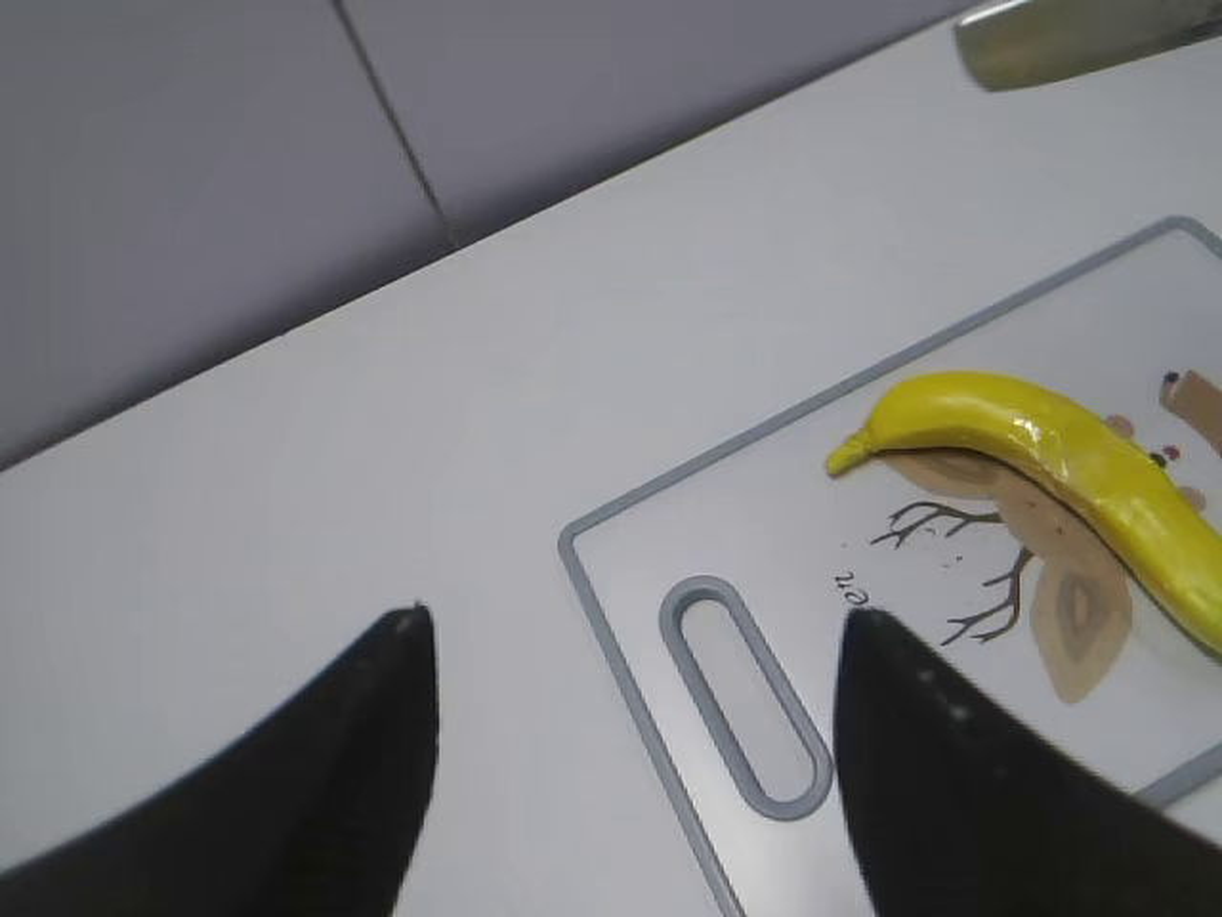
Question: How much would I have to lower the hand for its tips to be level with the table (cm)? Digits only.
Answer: 30.5

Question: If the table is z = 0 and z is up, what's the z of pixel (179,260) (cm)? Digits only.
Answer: 7.4

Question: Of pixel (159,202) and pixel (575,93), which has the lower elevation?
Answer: pixel (575,93)

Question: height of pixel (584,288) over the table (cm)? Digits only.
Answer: 0.0

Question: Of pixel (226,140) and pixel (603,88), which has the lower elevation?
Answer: pixel (603,88)

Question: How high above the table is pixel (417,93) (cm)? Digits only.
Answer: 10.3

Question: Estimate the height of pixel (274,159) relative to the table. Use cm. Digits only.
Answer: 10.5

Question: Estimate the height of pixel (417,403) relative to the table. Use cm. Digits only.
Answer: 0.0

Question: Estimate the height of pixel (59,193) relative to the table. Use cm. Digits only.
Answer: 14.3

